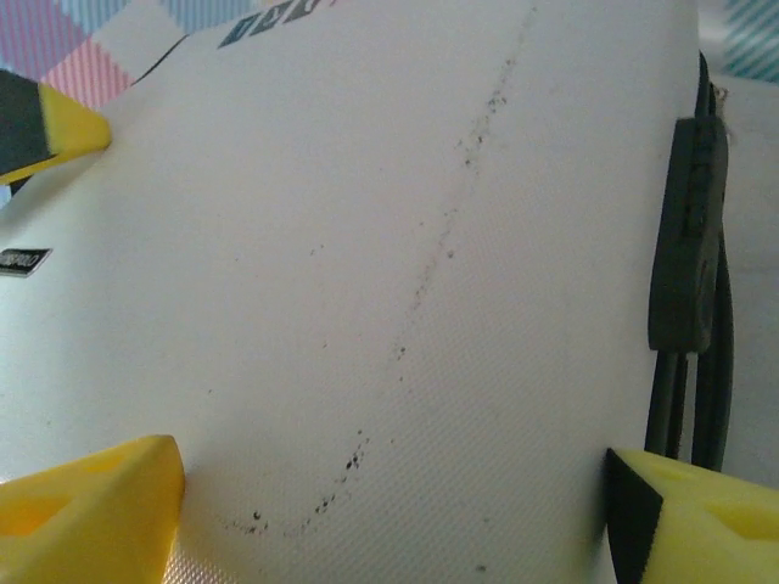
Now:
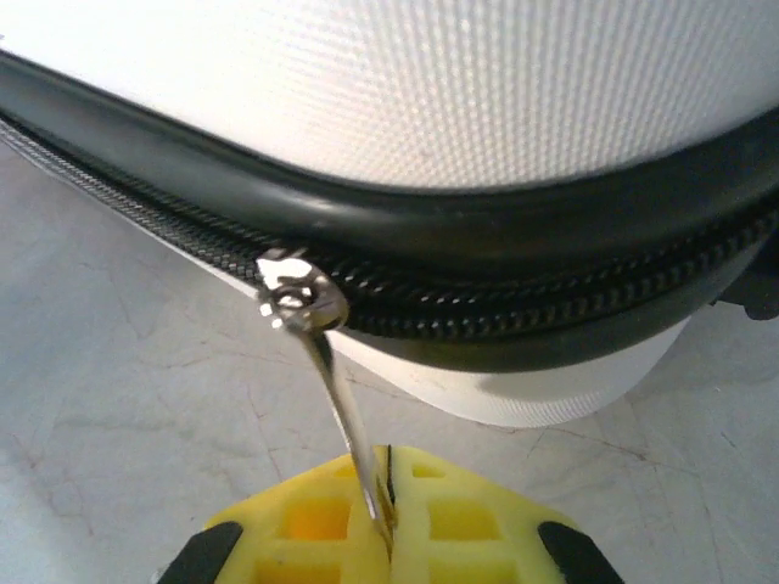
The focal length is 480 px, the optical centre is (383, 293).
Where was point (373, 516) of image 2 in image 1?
moved
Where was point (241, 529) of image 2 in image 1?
on the gripper
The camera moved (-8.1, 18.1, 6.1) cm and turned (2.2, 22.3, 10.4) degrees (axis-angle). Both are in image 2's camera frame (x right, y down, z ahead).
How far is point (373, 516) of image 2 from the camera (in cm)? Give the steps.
Match in image 1: it moved, so can't triangulate
Depth ~ 6.5 cm
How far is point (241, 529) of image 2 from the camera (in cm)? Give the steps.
Match in image 1: it moves with the camera, so can't triangulate
Depth ~ 6.1 cm
